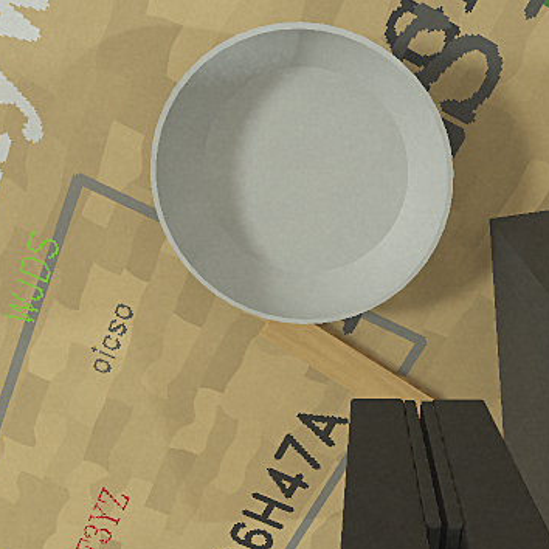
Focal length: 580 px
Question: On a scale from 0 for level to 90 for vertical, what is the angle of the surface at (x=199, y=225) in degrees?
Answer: Approx. 50°

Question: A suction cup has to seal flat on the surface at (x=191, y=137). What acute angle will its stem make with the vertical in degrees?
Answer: Approx. 48°

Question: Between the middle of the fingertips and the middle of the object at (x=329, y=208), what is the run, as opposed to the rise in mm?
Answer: Approx. 32 mm

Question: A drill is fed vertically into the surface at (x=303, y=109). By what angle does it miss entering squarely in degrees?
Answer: Approx. 0°

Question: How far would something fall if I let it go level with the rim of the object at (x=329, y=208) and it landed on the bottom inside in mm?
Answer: Approx. 16 mm

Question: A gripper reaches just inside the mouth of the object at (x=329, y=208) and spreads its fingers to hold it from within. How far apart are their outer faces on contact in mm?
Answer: Approx. 84 mm

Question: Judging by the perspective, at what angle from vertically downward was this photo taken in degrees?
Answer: Approx. 22°

